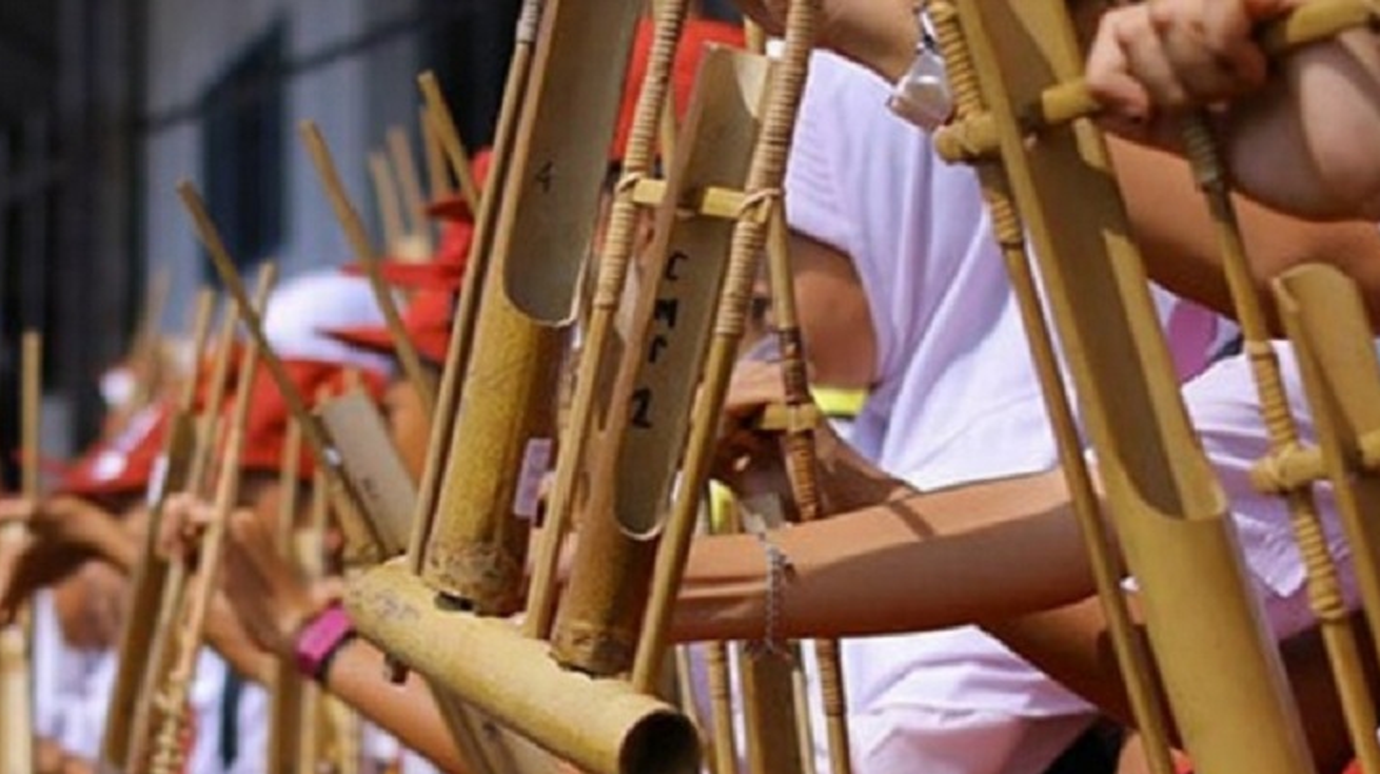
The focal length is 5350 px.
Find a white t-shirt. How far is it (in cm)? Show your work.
Pixel: (924, 362)
Opposite edges: (867, 71), (986, 704)
Size in the image = sqrt((986 - 867)**2 + (704 - 71)**2) = 644 px
True size ~ 36.8 cm
Distance = focal length * true size / size in the image = 5350 * 36.8 / 644 = 305.7 cm
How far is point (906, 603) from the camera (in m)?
2.478
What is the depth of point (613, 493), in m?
2.371
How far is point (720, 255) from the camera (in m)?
2.391
